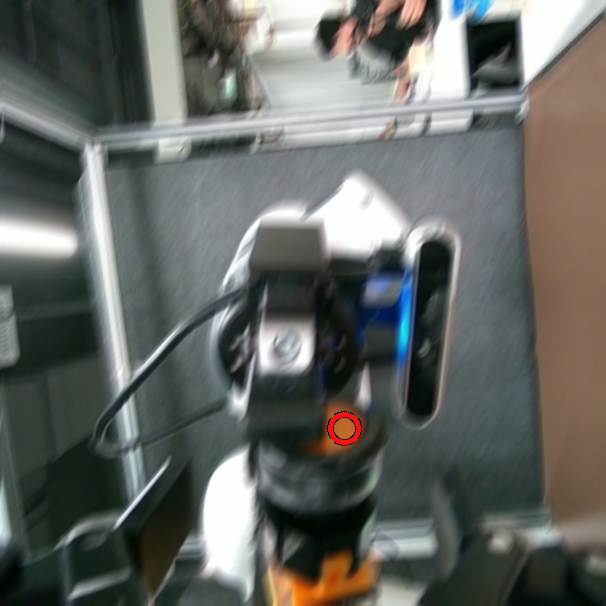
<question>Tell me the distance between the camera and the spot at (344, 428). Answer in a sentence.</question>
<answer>That's 5.9 in.</answer>
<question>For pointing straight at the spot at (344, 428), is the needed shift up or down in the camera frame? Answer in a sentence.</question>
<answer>The gripper should go up.</answer>
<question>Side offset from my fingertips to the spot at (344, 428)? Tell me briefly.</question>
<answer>About 0.4 in right.</answer>
